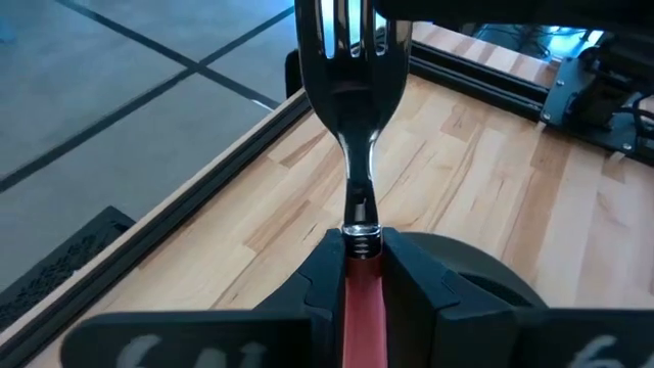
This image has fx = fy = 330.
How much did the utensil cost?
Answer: The photo can't show what it cost.
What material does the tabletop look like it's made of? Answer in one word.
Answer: Wood
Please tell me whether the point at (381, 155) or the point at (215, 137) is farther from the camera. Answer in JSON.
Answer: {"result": "point at (215, 137)"}
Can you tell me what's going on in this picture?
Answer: A black gripper is holding a fork with a reddish-pink handle upright above a light wooden table with black rails along its edges.
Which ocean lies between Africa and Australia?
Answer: The Indian Ocean
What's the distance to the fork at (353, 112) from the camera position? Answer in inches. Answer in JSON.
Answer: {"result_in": 3.7}
